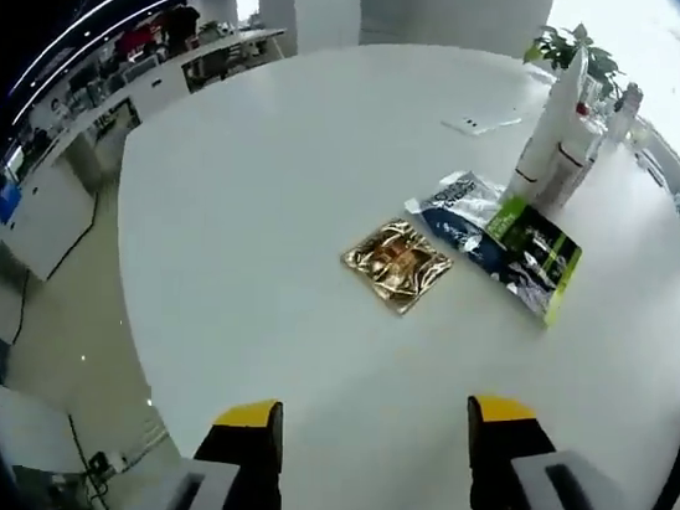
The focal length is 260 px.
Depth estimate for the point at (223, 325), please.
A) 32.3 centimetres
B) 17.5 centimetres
B
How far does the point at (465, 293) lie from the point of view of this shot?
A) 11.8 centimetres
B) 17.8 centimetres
B
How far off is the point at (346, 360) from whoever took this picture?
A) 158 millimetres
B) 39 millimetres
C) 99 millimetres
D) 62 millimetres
A
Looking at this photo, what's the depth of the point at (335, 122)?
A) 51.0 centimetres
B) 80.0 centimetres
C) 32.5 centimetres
C
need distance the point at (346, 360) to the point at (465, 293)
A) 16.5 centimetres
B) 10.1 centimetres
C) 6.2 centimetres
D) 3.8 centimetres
B
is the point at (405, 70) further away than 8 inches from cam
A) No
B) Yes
B
